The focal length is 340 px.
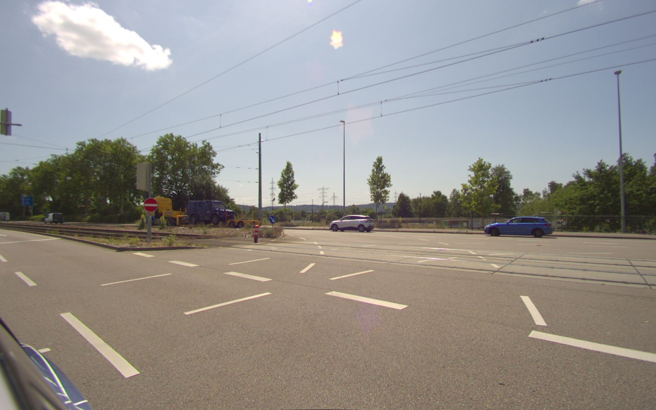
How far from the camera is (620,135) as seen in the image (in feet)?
86.2

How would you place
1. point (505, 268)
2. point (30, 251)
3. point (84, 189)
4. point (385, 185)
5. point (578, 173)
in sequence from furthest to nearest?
point (84, 189) > point (578, 173) > point (385, 185) > point (30, 251) > point (505, 268)

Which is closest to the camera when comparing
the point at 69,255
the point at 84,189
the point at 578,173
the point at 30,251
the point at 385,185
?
the point at 69,255

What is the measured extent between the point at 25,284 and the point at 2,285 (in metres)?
0.39

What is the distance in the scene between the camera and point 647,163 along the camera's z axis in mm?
47138

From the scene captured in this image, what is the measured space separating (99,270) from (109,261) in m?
2.07

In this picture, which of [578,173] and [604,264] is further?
[578,173]

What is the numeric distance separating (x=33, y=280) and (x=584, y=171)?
202ft

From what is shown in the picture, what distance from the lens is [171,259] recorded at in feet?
36.4

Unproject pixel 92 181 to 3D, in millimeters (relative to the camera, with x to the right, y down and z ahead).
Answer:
(-48850, -4553, 72335)

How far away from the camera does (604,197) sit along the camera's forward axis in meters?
45.1

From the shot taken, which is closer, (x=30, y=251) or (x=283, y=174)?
(x=30, y=251)

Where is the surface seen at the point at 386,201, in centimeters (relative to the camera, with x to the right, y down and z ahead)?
(730, -25, 3922)

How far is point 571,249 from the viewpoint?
13.9 metres

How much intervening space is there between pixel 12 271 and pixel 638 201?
192ft

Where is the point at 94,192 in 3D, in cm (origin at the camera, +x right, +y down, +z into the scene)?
(-4813, -235, 7179)

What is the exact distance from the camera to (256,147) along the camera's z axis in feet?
152

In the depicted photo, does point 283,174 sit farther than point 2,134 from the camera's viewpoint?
Yes

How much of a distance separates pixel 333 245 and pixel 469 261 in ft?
22.7

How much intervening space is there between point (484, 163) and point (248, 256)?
1137 inches

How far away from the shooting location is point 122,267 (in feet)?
31.3

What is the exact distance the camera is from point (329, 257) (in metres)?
10.9

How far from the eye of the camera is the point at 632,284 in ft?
20.7
